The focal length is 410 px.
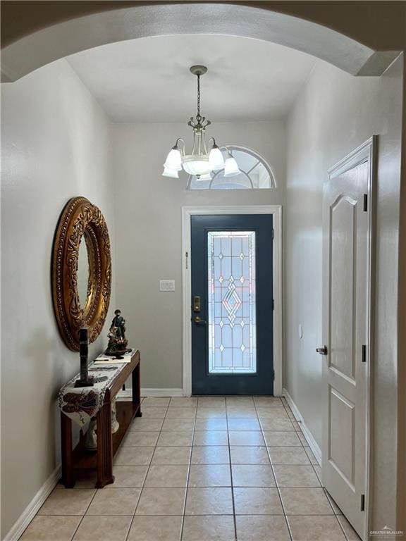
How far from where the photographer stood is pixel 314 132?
318 cm

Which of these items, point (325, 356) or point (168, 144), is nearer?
point (325, 356)

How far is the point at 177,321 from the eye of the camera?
14.7 feet

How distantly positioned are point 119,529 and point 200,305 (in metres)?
2.47

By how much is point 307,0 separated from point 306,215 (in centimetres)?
186

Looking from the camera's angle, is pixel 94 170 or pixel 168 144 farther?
pixel 168 144

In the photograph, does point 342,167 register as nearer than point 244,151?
Yes

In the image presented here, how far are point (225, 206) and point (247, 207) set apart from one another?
23 cm

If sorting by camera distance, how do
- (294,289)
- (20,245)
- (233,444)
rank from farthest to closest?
(294,289)
(233,444)
(20,245)

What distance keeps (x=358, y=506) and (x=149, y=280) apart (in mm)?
2956

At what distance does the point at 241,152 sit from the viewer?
4.48 metres

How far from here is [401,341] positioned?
1.71 metres

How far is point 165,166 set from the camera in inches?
131

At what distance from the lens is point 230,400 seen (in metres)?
4.34

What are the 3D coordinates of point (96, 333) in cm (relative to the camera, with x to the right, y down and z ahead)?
(-89, 53, 344)

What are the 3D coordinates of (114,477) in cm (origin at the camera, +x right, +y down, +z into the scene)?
(-60, 140, 279)

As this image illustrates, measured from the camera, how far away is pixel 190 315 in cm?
445

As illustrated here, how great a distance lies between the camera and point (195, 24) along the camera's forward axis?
1827 millimetres

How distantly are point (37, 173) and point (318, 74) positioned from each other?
2113mm

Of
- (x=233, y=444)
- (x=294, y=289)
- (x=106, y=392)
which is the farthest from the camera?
(x=294, y=289)

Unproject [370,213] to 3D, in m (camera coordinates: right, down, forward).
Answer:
(0.80, -0.27, 1.96)

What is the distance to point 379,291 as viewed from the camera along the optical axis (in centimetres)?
189

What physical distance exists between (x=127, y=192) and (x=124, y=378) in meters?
2.10
